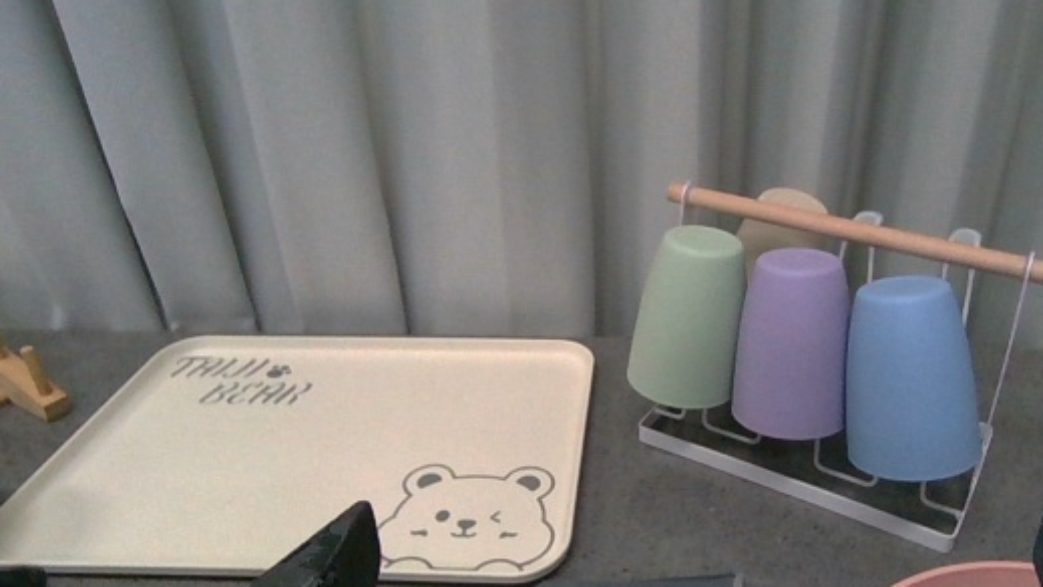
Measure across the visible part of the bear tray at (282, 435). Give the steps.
Actual span ~ 38.8 cm
Edges: (54, 452), (579, 463)
Span in the image = sqrt((579 - 54)**2 + (463 - 452)**2) = 525 px
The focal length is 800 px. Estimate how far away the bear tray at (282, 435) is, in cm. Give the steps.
Depth = focal length * actual span / span in the image = 800 * 38.8 / 525 = 59.1 cm
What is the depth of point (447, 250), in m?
0.705
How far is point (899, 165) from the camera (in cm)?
68.7
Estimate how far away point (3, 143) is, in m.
0.663
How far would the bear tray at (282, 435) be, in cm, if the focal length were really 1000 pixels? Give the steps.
Depth = focal length * actual span / span in the image = 1000 * 38.8 / 525 = 73.9 cm
